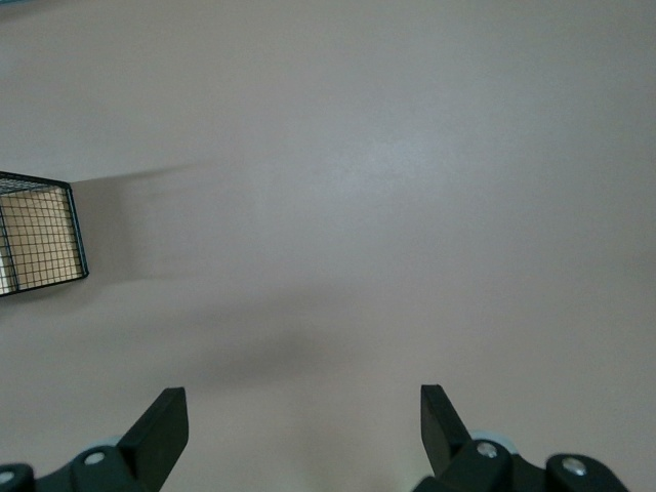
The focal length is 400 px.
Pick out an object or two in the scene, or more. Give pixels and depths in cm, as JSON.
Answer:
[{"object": "basket", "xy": [36, 247], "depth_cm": 60.6}]

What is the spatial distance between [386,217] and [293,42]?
31.5cm

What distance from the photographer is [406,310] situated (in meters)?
0.656

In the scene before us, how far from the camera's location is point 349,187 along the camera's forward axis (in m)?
0.641

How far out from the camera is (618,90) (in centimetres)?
62.1

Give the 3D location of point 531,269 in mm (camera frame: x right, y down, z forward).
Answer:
(329, 35, 647)

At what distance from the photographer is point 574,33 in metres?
0.615

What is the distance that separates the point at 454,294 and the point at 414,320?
78 millimetres

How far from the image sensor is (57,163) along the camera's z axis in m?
0.643

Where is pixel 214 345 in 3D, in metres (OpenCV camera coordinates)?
(-0.195, 0.165, 0.665)

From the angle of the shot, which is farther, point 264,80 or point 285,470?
point 285,470

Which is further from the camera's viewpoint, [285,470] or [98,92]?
[285,470]

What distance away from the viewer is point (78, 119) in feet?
2.094

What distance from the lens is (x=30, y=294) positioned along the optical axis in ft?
2.159

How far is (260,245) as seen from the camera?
651 millimetres

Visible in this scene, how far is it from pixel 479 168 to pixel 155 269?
55.4 centimetres

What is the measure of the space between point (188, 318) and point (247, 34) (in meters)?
0.470
